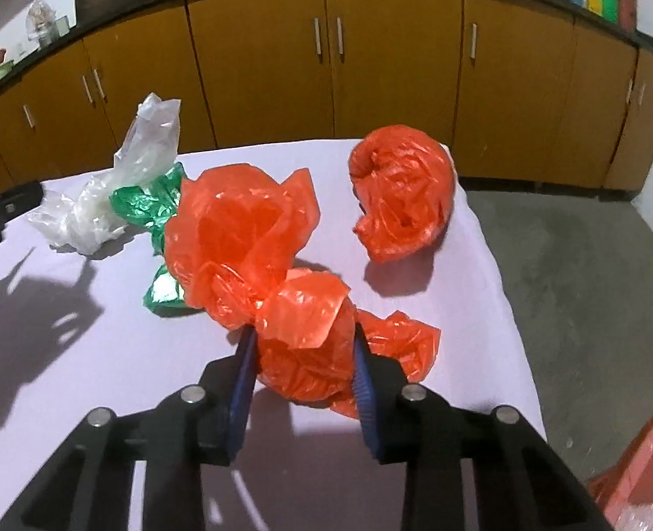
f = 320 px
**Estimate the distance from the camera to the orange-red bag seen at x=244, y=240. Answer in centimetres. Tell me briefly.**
Depth: 10.8 centimetres.

